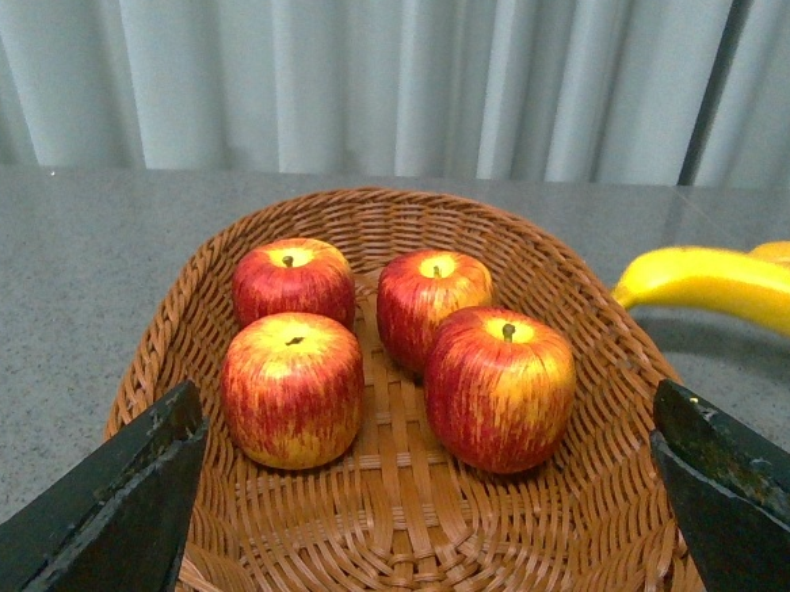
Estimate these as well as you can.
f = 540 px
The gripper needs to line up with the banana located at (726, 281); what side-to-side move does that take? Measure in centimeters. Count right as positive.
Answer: 20.6
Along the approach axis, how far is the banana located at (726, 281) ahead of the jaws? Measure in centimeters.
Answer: 19.9
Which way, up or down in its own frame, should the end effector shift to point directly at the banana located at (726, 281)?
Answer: down
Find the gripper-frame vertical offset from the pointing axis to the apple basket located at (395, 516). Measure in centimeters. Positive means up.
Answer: -14.1
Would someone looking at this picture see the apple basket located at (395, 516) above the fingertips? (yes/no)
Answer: no
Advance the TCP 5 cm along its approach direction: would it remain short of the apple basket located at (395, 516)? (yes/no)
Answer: yes
